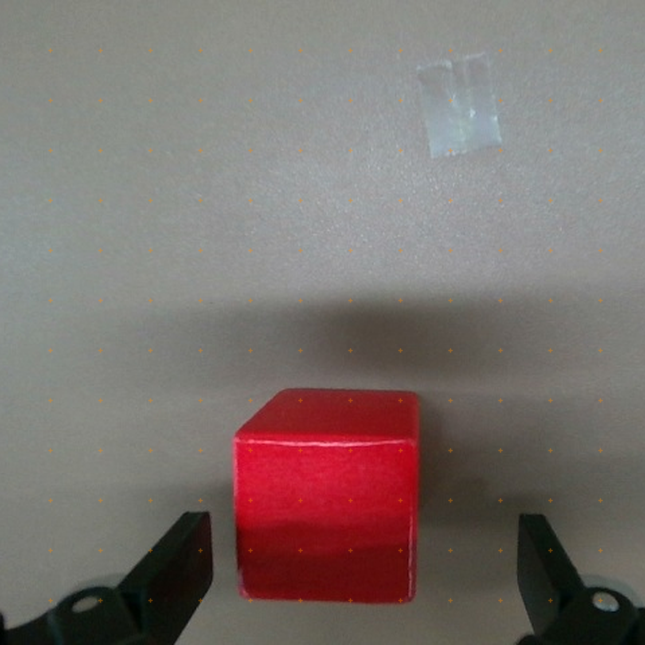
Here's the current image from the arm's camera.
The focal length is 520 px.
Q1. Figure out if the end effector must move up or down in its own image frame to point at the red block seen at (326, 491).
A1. up

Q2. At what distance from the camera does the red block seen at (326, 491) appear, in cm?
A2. 13.2

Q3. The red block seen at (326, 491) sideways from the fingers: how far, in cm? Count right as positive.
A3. -0.8

